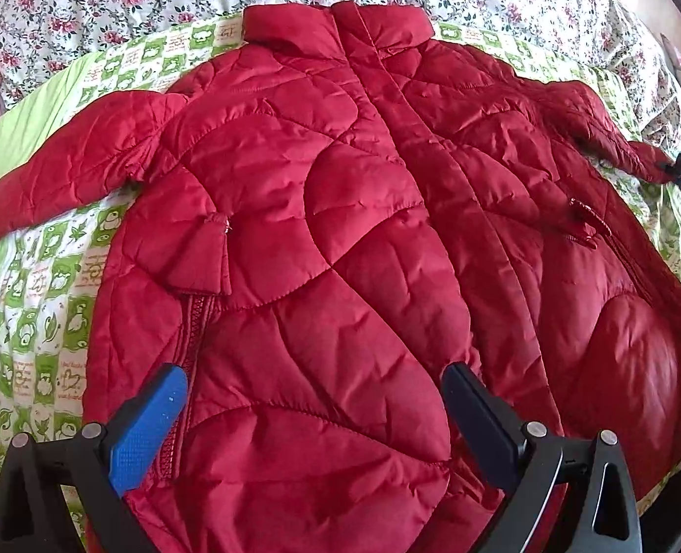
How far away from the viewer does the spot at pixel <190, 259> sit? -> 163 mm.
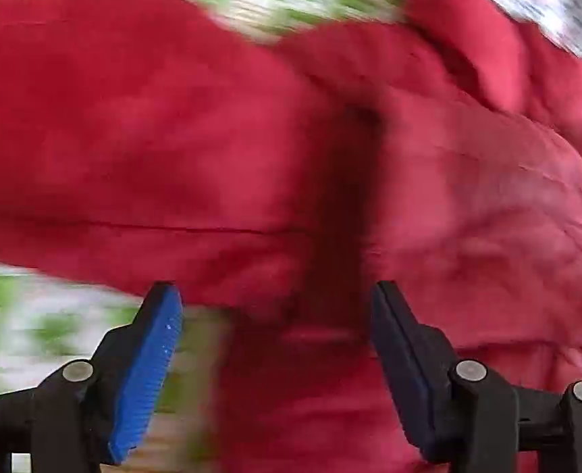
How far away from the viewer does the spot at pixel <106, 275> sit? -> 148 mm.
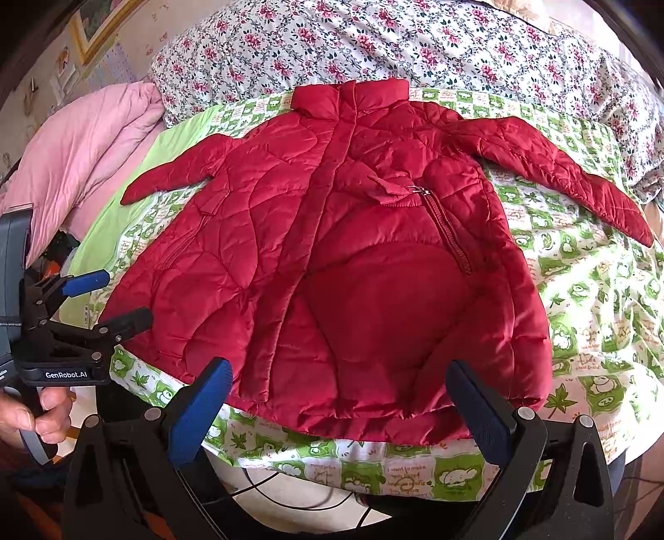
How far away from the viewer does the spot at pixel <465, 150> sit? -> 306 mm.
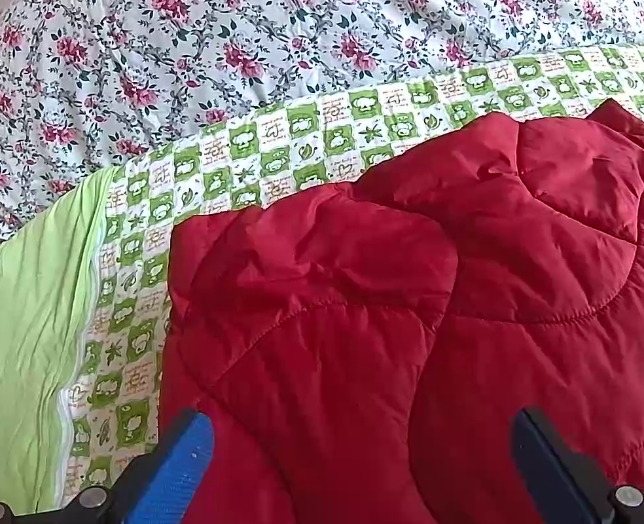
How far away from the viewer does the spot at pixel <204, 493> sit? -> 179 mm.
